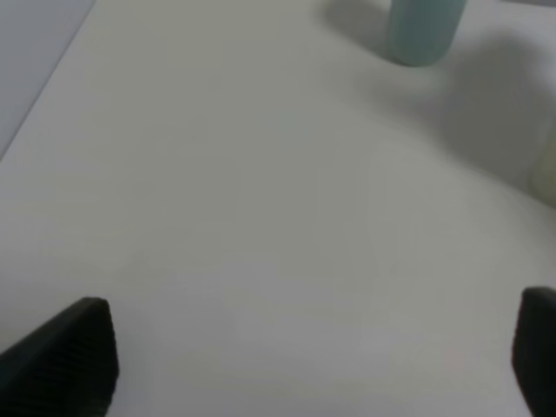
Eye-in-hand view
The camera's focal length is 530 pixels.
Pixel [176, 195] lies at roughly 0.380 meters from the camera.
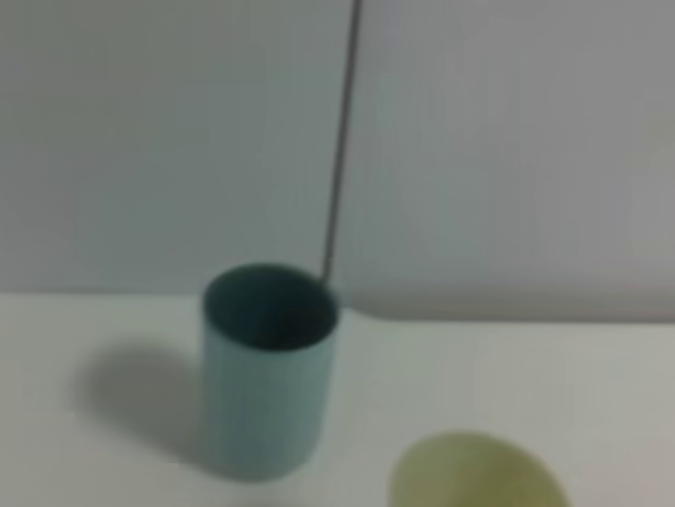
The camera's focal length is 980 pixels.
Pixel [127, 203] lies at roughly 0.576 meters from the camera.
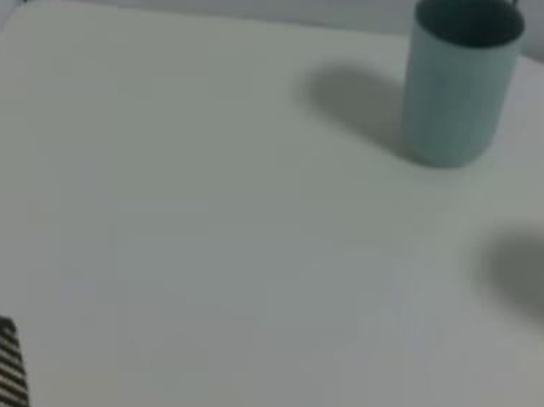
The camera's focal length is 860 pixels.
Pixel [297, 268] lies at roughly 0.485 meters from the camera.
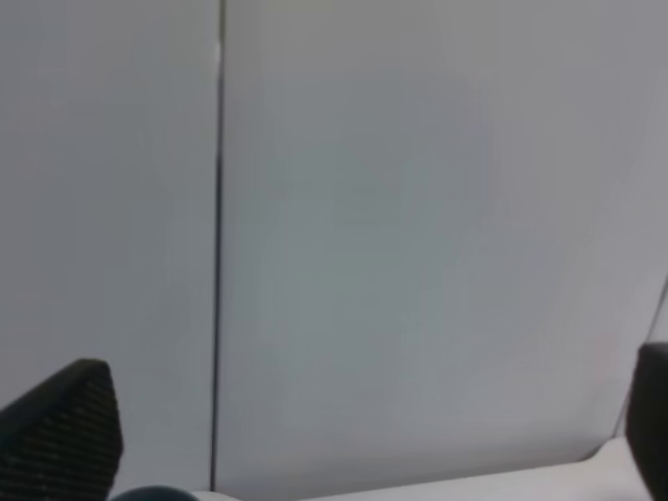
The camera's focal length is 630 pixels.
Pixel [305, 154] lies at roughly 0.427 meters from the camera.
